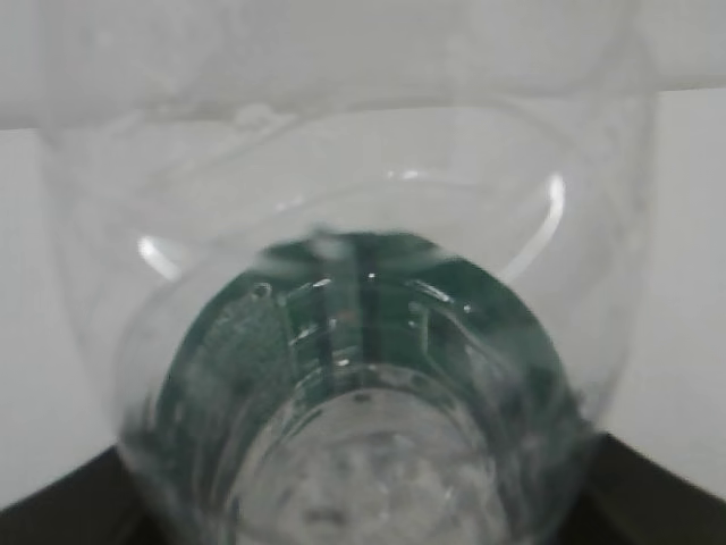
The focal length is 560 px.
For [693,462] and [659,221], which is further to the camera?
[659,221]

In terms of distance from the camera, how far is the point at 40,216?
0.302 meters

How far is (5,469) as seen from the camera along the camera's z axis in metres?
0.180

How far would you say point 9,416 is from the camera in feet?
0.647

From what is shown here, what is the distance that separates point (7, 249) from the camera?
0.920 feet

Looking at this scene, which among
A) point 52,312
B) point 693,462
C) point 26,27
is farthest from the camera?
point 26,27

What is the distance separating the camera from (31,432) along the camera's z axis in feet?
0.627

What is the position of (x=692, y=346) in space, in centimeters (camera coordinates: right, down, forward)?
(11.4, 3.3, 19.5)

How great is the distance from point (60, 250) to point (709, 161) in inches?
13.13

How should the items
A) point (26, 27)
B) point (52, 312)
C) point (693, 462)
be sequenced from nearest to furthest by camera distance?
point (693, 462) → point (52, 312) → point (26, 27)

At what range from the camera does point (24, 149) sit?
0.369 meters

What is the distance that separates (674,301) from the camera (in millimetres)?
212

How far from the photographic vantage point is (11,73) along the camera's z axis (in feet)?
1.273

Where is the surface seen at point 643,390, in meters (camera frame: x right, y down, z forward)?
(0.091, 0.045, 0.183)

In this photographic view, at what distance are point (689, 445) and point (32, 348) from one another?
0.776 ft

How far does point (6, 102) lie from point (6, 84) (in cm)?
1.5

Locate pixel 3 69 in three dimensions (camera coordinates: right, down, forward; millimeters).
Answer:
(-249, -126, 387)

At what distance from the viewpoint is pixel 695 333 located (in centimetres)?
19.9

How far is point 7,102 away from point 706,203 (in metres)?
0.448

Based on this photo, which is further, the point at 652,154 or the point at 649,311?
the point at 652,154

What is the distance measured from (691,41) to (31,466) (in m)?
0.415

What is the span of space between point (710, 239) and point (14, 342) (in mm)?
292
